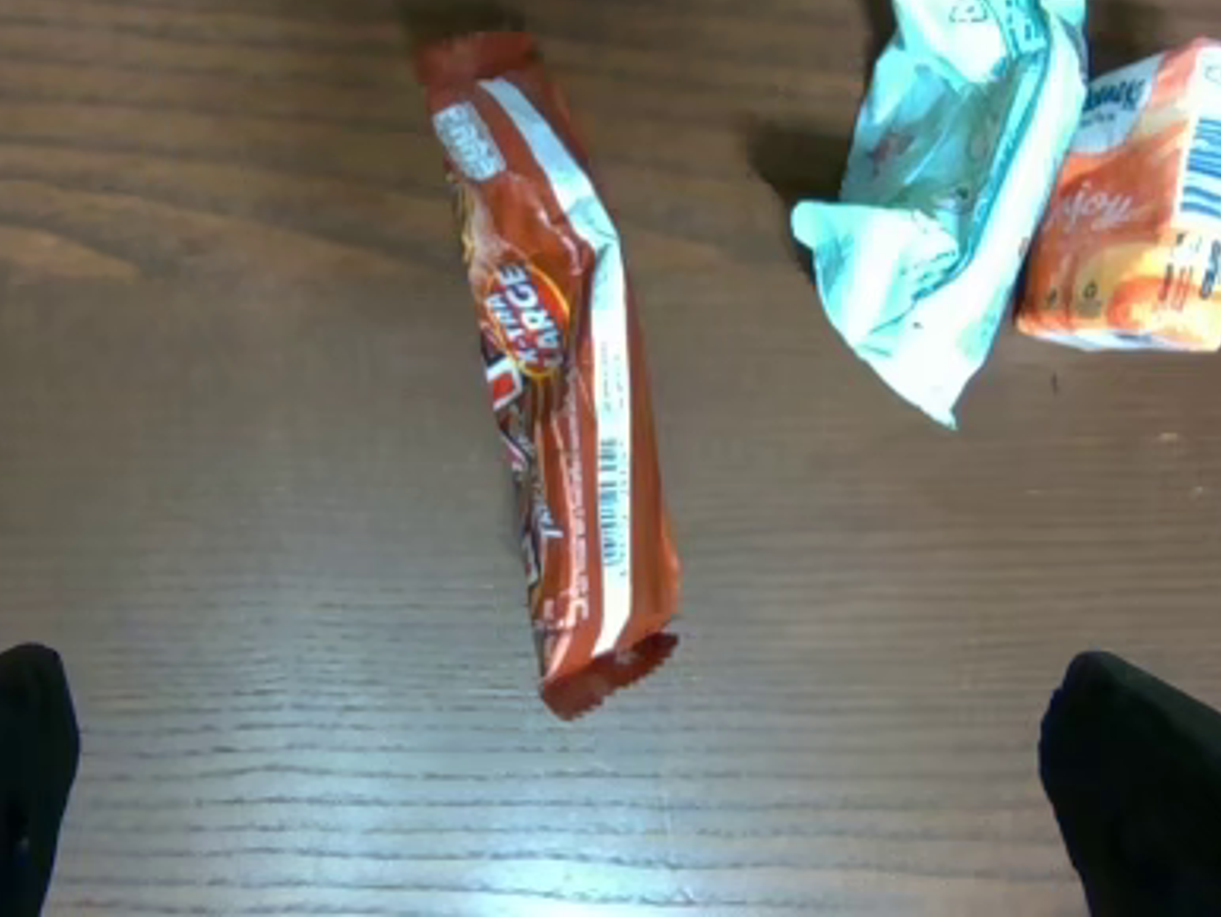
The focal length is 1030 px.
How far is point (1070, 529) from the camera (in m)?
0.295
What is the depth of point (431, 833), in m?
0.276
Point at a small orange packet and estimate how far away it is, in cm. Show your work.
Location: (1130, 279)
Edge pixels: (1112, 347), (1198, 40)
Apparent span = √((1198 − 1112)² + (347 − 40)²) = 319 px
Real span ≈ 7.7 cm
Depth = focal length × real span / apparent span = 1030 × 7.7 / 319 = 24.9 cm
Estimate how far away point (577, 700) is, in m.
0.247
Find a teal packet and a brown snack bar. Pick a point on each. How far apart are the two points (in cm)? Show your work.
Teal packet: at (975, 90), depth ≈ 25.6 cm
Brown snack bar: at (555, 311), depth ≈ 25.6 cm
Difference in the image plane ≈ 11.9 cm
Depth difference = 25.6 − 25.6 = 0.0 cm
Straight-line distance = √(difference in the image plane² + depth difference²) = √(11.9² + 0.0²) = 11.9 cm
